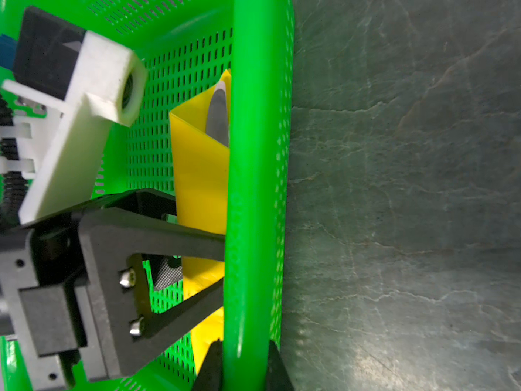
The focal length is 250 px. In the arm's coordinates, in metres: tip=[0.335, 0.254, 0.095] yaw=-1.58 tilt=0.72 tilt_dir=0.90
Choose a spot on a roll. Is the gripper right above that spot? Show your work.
Roll: at (200, 173)
Going straight down, the gripper lands at: (310, 290)
Gap right in the image: about -0.058 m
Gap up in the image: about 0.071 m
Image right, in the arm's axes = (cos(yaw), sin(yaw)) = (cos(-1.58), sin(-1.58)) = (-0.009, -1.000)
Image up, in the arm's axes = (-sin(yaw), cos(yaw)) = (1.000, -0.009)
Move = gap right * image right + gap up * image up = -0.058 * (-0.009, -1.000) + 0.071 * (1.000, -0.009) = (0.072, 0.057) m
Target = tip + move = (0.335, 0.254) + (0.072, 0.057) = (0.407, 0.311) m
Distance to move = sqrt(0.072^2 + 0.057^2) = 0.092 m
Lined up (within 0.02 m)? 0.092 >= 0.02, so no
